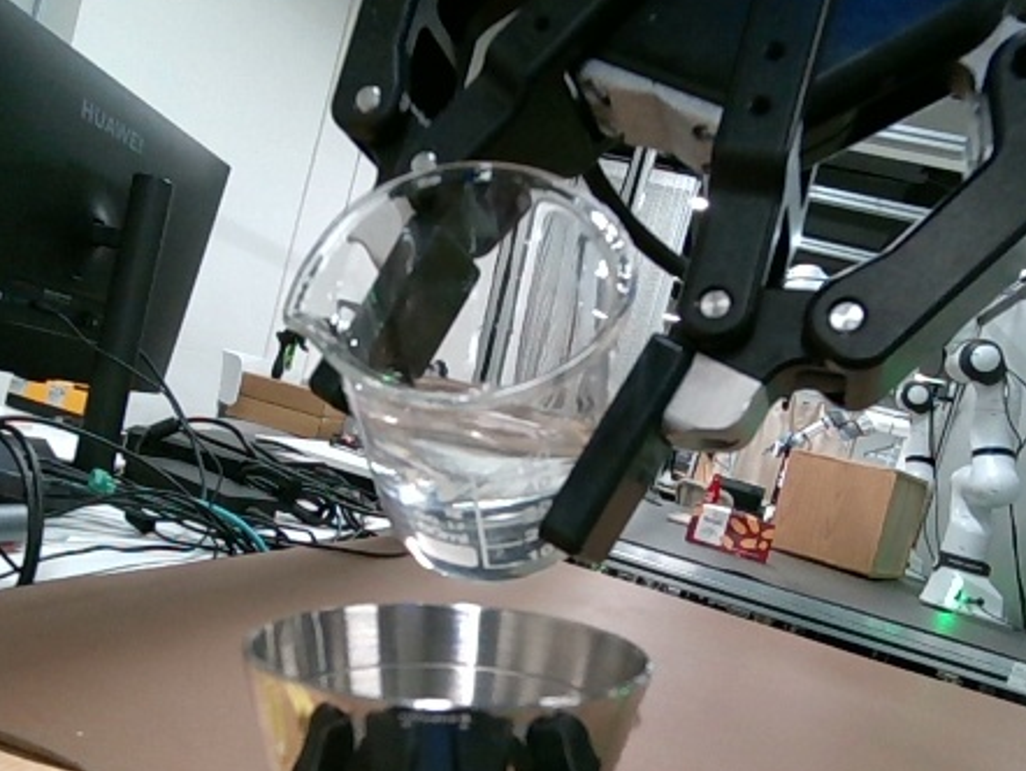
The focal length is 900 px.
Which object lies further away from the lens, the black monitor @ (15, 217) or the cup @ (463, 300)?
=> black monitor
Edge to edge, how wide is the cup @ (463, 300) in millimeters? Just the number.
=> 56
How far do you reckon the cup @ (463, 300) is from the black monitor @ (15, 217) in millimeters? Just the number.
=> 831
